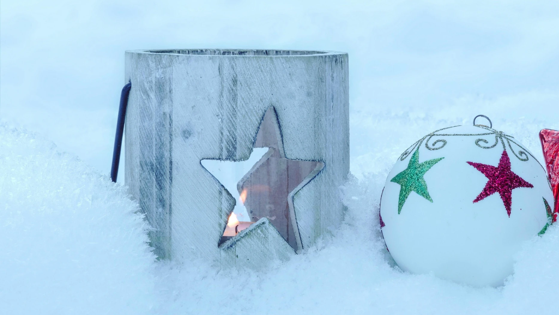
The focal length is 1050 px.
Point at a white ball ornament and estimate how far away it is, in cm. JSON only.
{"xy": [465, 204], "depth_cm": 45.5}
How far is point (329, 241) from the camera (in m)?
0.497
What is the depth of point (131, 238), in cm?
46.8
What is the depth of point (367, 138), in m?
0.661
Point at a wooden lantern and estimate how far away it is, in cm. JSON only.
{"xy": [231, 130], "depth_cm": 47.3}
